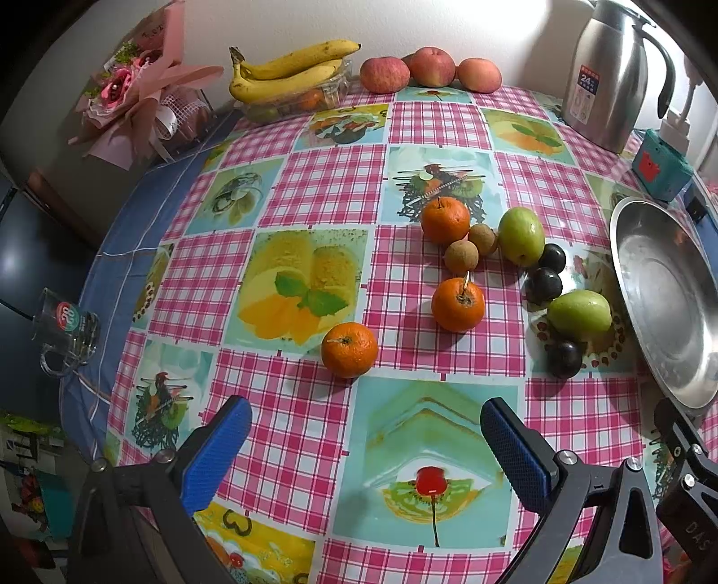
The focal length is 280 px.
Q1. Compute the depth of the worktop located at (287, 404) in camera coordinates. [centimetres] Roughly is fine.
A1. 19 cm

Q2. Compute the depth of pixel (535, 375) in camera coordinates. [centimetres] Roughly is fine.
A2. 17 cm

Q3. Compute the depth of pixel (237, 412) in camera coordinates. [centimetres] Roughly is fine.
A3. 10 cm

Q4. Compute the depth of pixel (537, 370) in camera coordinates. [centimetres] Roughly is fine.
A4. 17 cm

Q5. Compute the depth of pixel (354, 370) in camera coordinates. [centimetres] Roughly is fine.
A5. 17 cm

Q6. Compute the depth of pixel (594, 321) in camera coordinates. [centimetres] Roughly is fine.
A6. 14 cm

